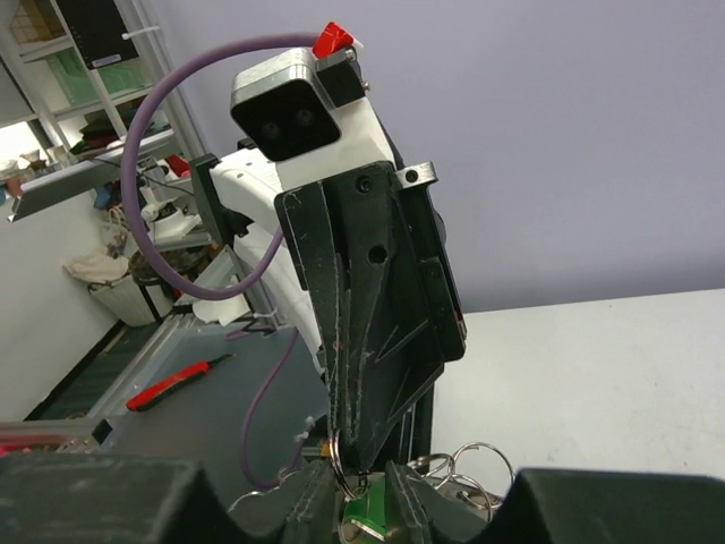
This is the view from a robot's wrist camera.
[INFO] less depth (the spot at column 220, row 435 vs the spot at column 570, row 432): the spot at column 570, row 432
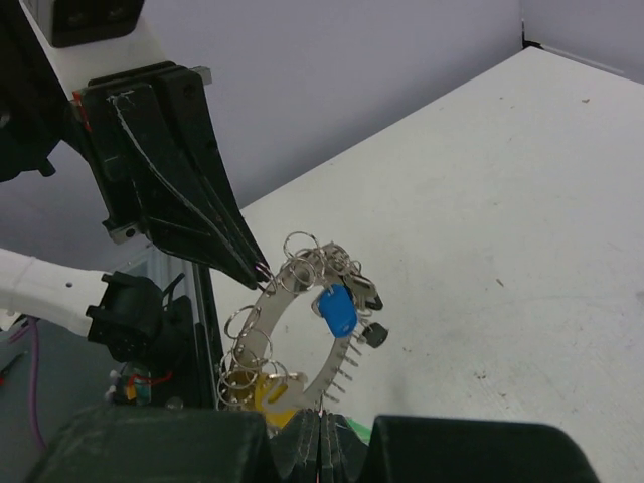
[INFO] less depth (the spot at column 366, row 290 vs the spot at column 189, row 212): the spot at column 189, row 212
